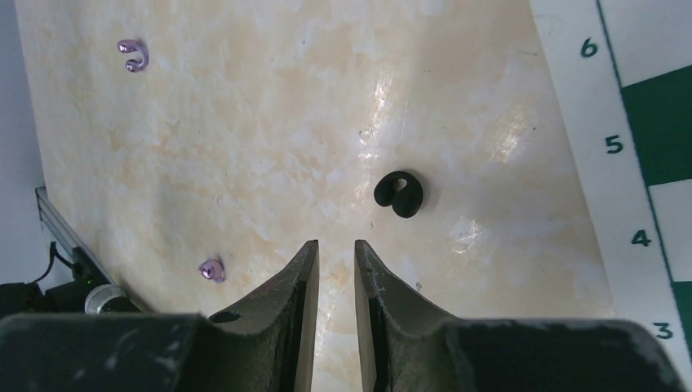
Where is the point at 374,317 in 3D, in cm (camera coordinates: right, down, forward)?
(0.6, 2.5, 7.3)

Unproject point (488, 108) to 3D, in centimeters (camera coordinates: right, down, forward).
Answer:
(6.3, -4.0, 15.7)

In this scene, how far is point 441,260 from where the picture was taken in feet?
0.617

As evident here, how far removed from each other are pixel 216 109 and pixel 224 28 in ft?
0.199

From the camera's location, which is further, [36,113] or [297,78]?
[36,113]

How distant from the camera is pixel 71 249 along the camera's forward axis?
2.081 feet

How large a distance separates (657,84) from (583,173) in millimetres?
37

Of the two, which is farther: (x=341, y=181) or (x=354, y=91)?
(x=341, y=181)

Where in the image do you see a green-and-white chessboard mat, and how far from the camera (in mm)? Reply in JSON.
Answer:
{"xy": [628, 163], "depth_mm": 130}

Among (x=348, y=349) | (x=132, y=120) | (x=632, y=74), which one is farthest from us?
(x=132, y=120)

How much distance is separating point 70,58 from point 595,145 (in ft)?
1.874

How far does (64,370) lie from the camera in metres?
0.030

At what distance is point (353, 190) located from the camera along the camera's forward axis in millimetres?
214

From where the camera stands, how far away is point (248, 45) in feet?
0.794

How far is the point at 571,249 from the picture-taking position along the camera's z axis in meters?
0.149

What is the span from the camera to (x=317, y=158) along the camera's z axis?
0.226m

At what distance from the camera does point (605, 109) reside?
0.429 ft

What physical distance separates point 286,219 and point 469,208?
0.442 feet
